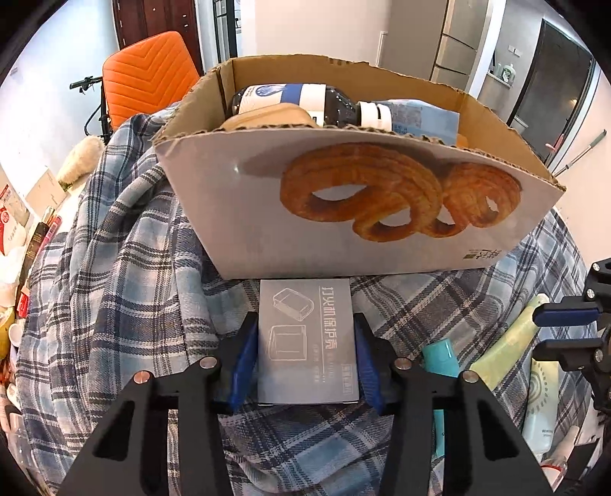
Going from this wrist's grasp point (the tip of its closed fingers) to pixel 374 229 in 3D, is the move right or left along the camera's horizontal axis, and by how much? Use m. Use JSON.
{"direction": "right", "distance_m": 0.031}

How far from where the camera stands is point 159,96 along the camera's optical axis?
632mm

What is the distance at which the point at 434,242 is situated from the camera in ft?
0.367

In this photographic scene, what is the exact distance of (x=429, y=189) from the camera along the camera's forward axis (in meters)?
0.079

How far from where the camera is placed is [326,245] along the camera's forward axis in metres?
0.110

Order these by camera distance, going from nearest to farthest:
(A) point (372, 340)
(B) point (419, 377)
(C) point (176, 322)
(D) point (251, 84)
(B) point (419, 377) → (A) point (372, 340) → (C) point (176, 322) → (D) point (251, 84)

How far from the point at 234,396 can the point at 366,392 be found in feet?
0.165

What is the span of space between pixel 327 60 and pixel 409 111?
0.082 m

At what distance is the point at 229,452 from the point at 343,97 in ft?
0.634

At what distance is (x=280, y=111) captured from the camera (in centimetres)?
7.5

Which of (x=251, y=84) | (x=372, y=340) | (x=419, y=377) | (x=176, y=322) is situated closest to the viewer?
(x=419, y=377)

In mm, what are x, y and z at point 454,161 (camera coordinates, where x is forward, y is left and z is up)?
(66, -53, 34)

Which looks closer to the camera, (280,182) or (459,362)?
(280,182)

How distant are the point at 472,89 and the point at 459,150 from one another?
228.9 centimetres

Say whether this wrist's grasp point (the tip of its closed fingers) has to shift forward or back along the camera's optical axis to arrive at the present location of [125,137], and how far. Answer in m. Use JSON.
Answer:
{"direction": "forward", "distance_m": 0.056}

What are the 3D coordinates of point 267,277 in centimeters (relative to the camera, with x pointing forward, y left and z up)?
(13.6, 2.2, -1.2)

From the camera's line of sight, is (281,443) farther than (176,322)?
No

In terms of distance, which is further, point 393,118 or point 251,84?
point 251,84

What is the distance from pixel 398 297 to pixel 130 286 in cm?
17.1

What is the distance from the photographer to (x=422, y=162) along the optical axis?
68 mm

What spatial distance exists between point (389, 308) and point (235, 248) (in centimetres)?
9.2

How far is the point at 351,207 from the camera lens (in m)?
0.088

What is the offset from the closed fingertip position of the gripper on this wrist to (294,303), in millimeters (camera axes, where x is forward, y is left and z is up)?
(-18, 5, 12)

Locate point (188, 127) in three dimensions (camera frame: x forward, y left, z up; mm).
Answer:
(79, 50, 55)

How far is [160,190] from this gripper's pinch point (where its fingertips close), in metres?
0.162

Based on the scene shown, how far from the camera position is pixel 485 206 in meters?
0.087

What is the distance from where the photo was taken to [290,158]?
0.219ft
